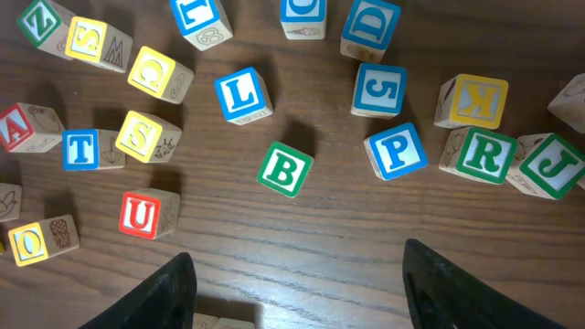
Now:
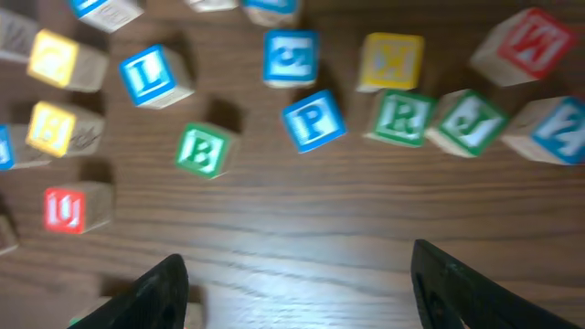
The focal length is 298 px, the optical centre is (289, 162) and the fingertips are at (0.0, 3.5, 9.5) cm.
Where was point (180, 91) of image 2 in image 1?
[266, 111]
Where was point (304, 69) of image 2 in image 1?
[391, 102]
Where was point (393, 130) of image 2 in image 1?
[474, 167]
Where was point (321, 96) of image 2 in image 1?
[406, 128]
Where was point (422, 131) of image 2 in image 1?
[504, 169]
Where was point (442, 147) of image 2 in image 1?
[518, 187]
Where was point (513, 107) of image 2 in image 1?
out of view
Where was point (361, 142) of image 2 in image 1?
[435, 174]
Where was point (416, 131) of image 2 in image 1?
[497, 169]
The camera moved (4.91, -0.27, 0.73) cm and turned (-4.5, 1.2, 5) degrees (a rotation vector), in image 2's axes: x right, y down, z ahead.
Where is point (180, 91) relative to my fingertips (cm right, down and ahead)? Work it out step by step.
Same point in image 1: (266, 111)
Lens distortion: small
Corrected for the turn = (266, 111) rotated by (4.5, -1.2, -5) degrees = (254, 89)
Shift in x = 254 - 180 = 74 px
Pixels from centre = 254 - 289 = -35 px
Depth = (focal length * move right - pixels from centre * move ahead) / shift = (298 * 4.91 - (-35) * 0.73) / 74 = (1463.18 - (-25.55)) / 74 = 1488.73 / 74 = 20.1 cm
Right of the camera = (x - centre x) * depth / focal length = (180 - 289) * 20.1 / 298 = -7.4 cm
Down from the camera = (y - centre y) * depth / focal length = (91 - 162) * 20.1 / 298 = -4.8 cm
From the fingertips = (right, down, depth) - fingertips = (-7.4, -4.8, 20.1) - (0.0, 3.5, 9.5) = (-7.4, -8.3, 10.6) cm
Between the fingers? no
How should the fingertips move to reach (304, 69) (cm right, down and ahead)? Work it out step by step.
Same point in image 1: (391, 102)
Lens distortion: small
Corrected for the turn = (391, 102) rotated by (4.5, -1.2, -5) degrees = (379, 69)
Shift in x = 379 - 304 = 75 px
Pixels from centre = 379 - 289 = 90 px
Depth = (focal length * move right - pixels from centre * move ahead) / shift = (298 * 4.91 - 90 * 0.73) / 75 = (1463.18 - 65.7) / 75 = 1397.48 / 75 = 18.6 cm
Right of the camera = (x - centre x) * depth / focal length = (304 - 289) * 18.6 / 298 = 0.9 cm
Down from the camera = (y - centre y) * depth / focal length = (69 - 162) * 18.6 / 298 = -5.8 cm
From the fingertips = (right, down, depth) - fingertips = (0.9, -5.8, 18.6) - (0.0, 3.5, 9.5) = (0.9, -9.3, 9.1) cm
Between the fingers? no
